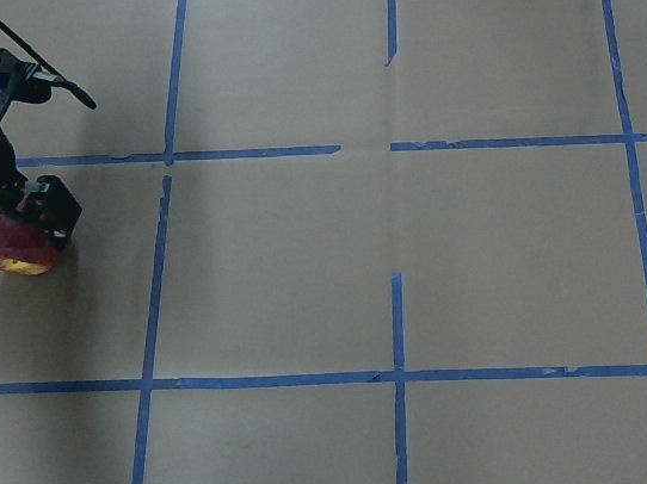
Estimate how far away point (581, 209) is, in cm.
84.4
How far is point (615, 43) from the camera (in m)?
0.921
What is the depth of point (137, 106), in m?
0.919
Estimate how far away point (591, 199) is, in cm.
84.7
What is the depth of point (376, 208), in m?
0.856
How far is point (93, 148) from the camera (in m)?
0.904
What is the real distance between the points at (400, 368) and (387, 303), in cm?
6.3
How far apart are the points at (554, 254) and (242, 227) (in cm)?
31.7
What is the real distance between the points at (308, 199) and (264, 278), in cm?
9.4
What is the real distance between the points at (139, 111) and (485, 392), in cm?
47.4
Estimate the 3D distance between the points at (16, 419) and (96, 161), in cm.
27.0
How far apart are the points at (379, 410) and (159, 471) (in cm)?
20.8
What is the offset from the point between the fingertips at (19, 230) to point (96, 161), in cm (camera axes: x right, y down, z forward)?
4.6, -6.7, 8.5
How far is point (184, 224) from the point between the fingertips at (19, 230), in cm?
15.7
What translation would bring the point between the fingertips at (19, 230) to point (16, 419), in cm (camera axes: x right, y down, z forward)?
0.7, 17.6, -2.4
